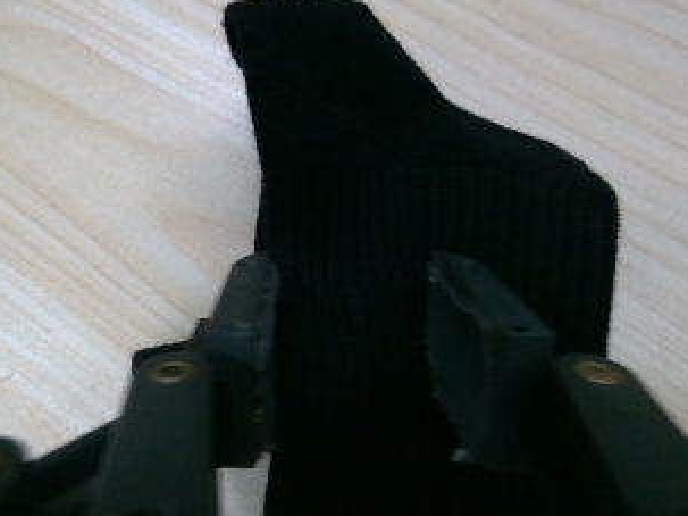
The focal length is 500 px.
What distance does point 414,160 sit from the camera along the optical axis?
105 millimetres

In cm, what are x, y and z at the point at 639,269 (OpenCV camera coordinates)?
(7.3, 0.3, 12.8)

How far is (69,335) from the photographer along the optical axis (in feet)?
0.382

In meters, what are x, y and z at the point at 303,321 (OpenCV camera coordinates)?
(-0.008, 0.013, 0.098)

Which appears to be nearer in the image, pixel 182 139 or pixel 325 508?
pixel 325 508

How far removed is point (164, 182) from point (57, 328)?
4.5cm

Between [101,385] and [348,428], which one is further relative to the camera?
[101,385]

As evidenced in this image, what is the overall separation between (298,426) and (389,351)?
0.89 inches

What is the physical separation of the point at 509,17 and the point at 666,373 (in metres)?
0.103

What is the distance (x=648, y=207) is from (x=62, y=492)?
14.1 centimetres

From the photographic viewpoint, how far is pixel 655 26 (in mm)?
145

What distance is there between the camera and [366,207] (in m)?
0.103

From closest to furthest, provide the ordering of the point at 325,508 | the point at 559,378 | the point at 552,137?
the point at 559,378 < the point at 325,508 < the point at 552,137

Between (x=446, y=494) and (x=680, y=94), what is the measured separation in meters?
0.124

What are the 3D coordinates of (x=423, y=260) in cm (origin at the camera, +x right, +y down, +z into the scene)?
(1.6, 0.0, 10.1)

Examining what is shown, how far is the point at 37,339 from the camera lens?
0.116 meters

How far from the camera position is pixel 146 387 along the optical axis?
0.063 meters

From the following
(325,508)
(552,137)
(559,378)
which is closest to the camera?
(559,378)

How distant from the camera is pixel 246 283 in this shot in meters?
0.087

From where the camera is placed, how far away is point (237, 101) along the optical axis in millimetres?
133

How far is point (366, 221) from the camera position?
10.2 cm

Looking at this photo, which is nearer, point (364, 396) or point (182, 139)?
point (364, 396)

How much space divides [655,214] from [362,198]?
81mm
